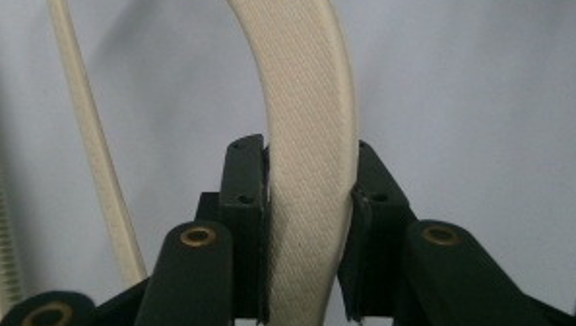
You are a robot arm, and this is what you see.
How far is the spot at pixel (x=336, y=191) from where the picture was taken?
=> 3 inches from the camera.
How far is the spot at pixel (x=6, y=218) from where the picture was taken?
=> 5 inches from the camera.
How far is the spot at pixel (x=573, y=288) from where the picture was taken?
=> 5 inches from the camera.
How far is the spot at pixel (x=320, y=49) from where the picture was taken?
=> 3 inches from the camera.
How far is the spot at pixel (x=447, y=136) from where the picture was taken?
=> 6 inches from the camera.
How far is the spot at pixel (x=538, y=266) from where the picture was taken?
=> 5 inches from the camera.
